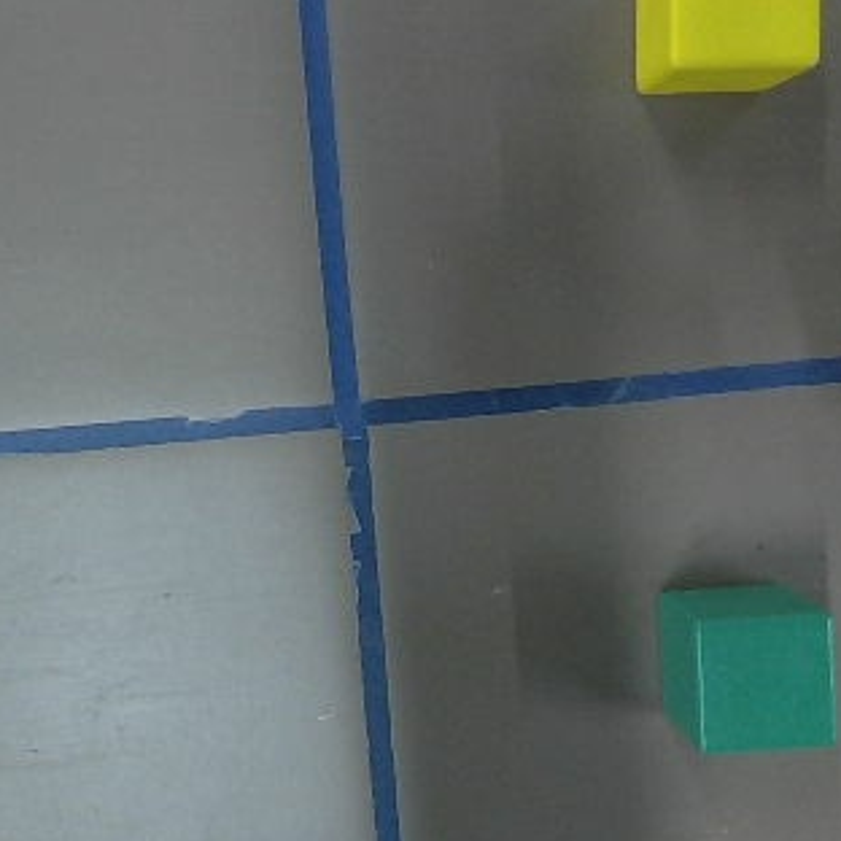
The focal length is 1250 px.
i wonder if the green cube is wider than 4 in
Yes or no? -> no
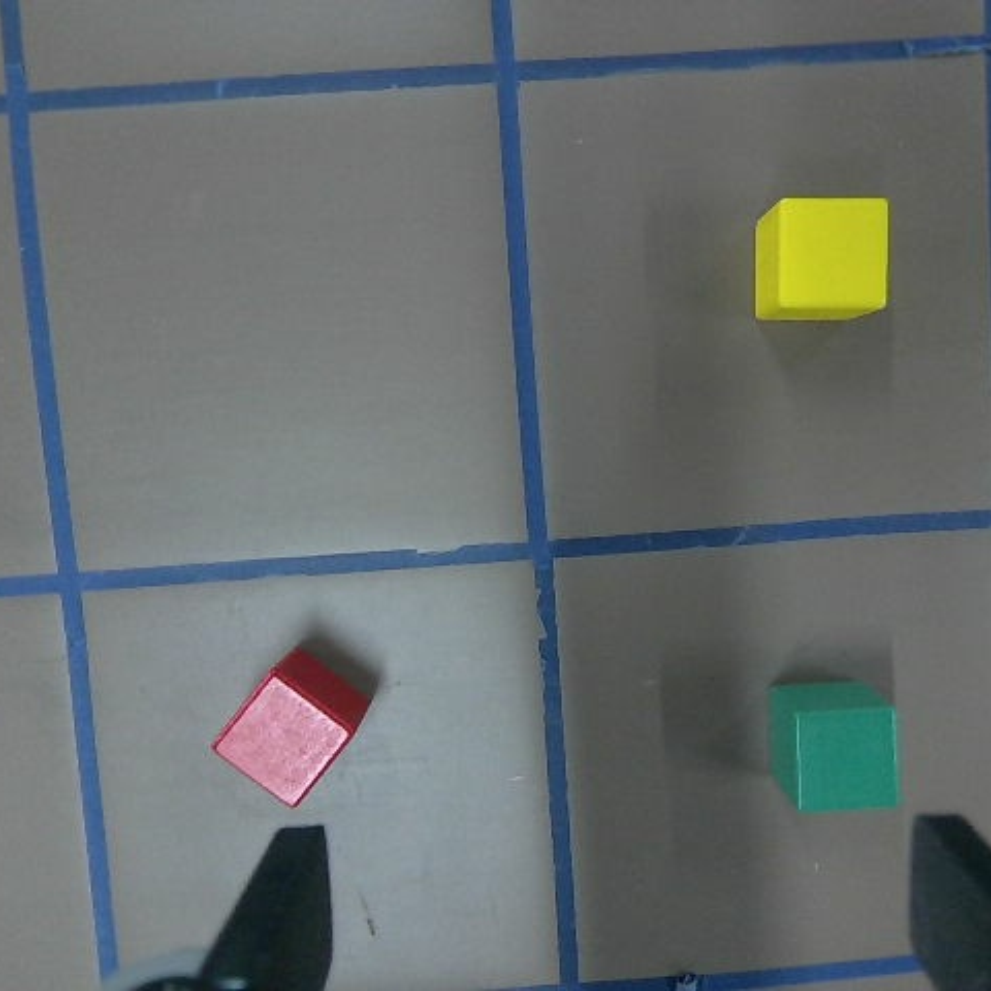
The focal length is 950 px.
i wonder if the yellow cube at (x=824, y=246) is wider than 4 in
Yes or no? -> no
